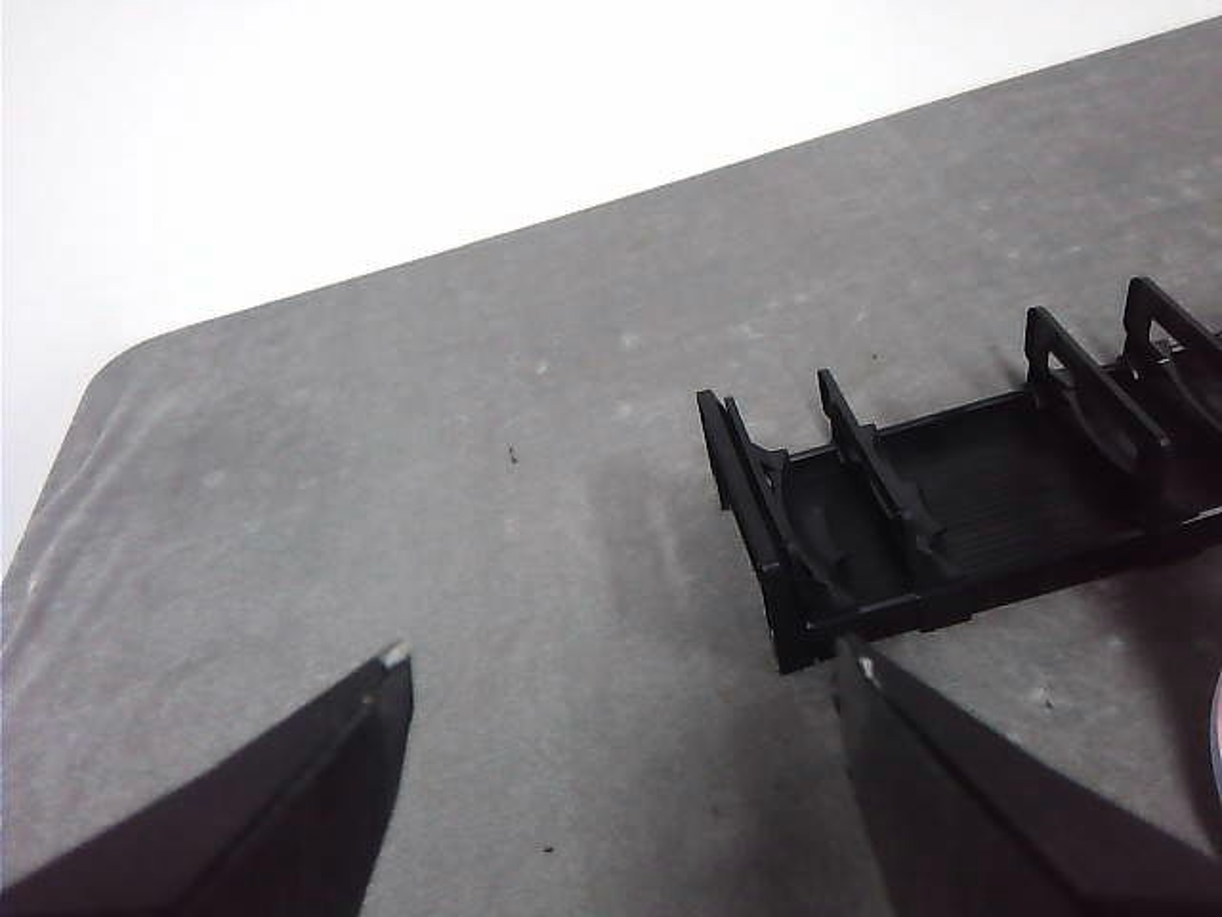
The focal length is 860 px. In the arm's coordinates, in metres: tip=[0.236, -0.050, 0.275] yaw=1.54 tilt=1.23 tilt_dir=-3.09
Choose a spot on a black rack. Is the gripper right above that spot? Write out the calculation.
Black rack: at (930, 520)
Spot straight below the gripper: below the picture
Gap right in the picture ≈ 0.101 m
Gap up in the picture ≈ 0.231 m
Picture right, in the arm's axes = (cos(yaw), sin(yaw)) = (cos(1.54), sin(1.54)) = (0.031, 1.000)
Picture up, in the arm's axes = (-sin(yaw), cos(yaw)) = (-1.000, 0.031)
Move = gap right · picture right + gap up · picture up = 0.101 · (0.031, 1.000) + 0.231 · (-1.000, 0.031) = (-0.228, 0.108) m
New position = tip + move = (0.236, -0.050) + (-0.228, 0.108) = (0.008, 0.058) m
Length of the move = √((-0.228)² + 0.108²) = 0.252 m
Lined up (within 0.02 m)? 0.252 ≥ 0.02, so no
